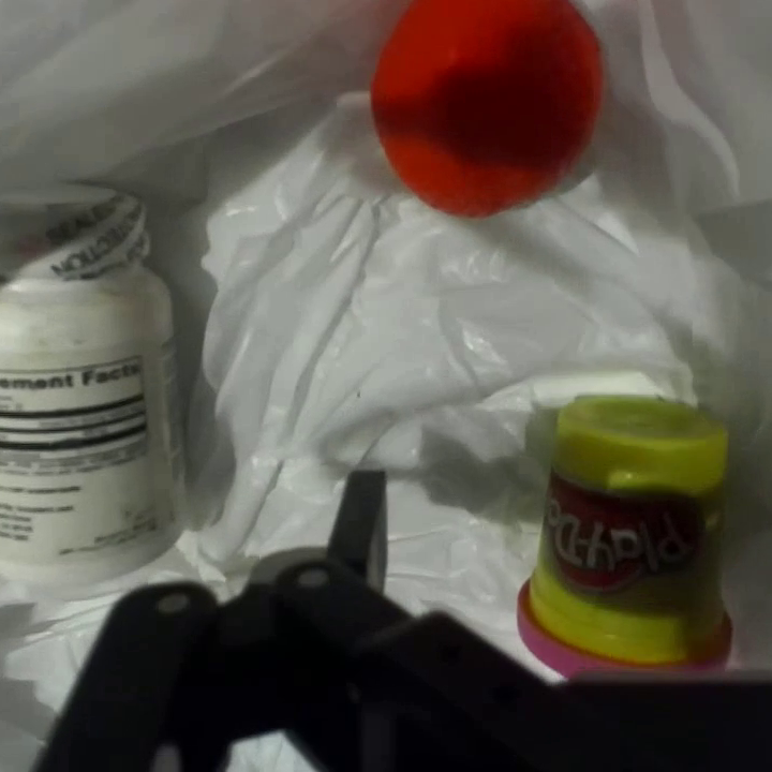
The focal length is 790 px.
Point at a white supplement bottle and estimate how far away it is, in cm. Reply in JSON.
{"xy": [55, 303], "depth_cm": 15.3}
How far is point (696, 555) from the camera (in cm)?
16.6
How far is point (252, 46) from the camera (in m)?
0.14
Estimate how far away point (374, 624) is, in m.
0.10
